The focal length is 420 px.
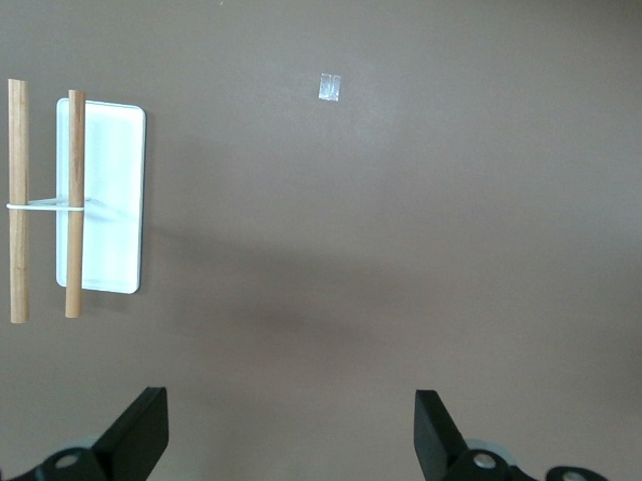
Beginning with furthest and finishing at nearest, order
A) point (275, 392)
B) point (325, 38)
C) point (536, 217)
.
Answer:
point (275, 392), point (536, 217), point (325, 38)

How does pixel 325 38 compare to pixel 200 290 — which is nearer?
pixel 325 38

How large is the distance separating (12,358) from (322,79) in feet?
1.86

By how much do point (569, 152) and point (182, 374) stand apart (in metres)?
0.59

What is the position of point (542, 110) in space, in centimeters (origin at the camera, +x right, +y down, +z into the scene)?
(27.8, -16.3, 52.4)

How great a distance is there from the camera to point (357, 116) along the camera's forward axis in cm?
52.3

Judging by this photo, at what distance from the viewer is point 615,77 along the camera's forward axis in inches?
20.39

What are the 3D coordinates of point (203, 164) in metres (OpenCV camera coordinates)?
(-0.149, -0.096, 0.532)

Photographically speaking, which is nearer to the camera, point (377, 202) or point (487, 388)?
point (377, 202)

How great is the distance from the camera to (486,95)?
52.1 centimetres

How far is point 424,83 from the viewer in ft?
1.70

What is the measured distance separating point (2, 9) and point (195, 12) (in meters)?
0.23

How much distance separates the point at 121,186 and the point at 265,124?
0.655ft

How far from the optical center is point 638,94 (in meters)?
0.52

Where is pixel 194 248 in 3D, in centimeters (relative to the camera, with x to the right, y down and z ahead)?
(-16.7, 1.0, 55.0)

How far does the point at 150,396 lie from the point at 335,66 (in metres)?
0.46

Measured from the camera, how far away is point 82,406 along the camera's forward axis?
589mm

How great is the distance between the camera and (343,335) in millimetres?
574

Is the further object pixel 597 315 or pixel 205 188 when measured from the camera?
pixel 597 315

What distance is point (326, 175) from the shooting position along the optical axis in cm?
53.6

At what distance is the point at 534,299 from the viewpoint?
56.9 centimetres

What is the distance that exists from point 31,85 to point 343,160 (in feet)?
1.30

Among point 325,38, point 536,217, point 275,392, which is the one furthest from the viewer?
point 275,392
